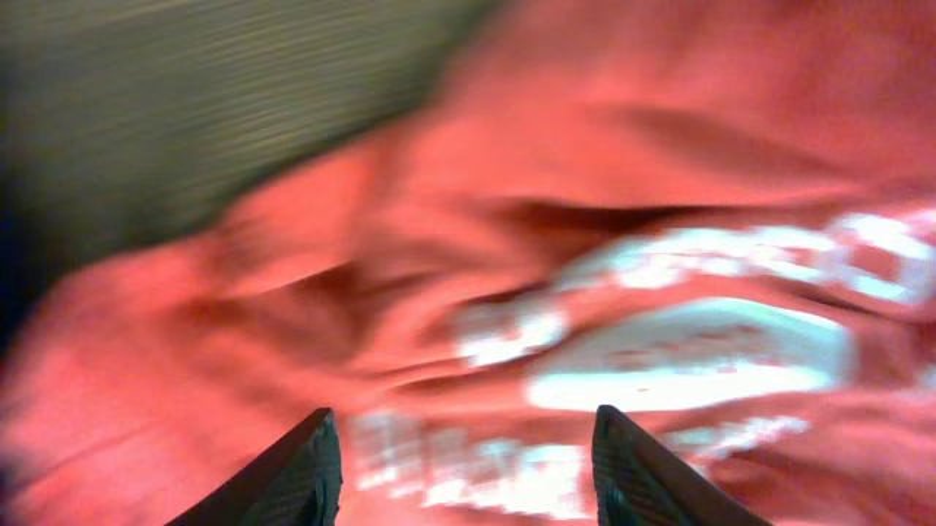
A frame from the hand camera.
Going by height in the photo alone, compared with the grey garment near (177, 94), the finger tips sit lower.
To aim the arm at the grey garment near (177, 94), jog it 109mm to the left and 52mm up.
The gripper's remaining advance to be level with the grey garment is 115mm.
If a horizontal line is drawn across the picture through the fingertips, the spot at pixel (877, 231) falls above it.
